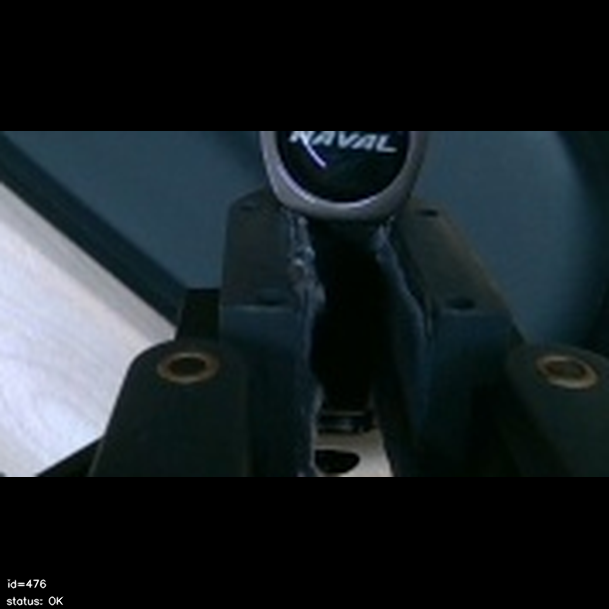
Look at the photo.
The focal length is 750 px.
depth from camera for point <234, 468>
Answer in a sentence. I'd say 61 mm.
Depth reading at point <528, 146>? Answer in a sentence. It's 269 mm away.
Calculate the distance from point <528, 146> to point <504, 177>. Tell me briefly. About 14 mm apart.
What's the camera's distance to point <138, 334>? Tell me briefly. 267 mm from the camera.
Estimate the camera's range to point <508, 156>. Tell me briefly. About 269 mm.
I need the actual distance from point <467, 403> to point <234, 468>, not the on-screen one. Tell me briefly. 28 mm
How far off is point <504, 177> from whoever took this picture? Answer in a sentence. I'd say 269 mm.
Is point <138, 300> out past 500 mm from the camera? No
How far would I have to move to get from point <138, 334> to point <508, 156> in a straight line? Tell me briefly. roughly 148 mm
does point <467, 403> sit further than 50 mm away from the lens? Yes
